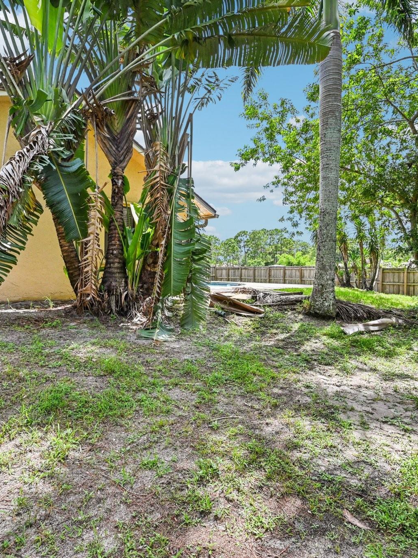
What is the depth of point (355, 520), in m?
1.87
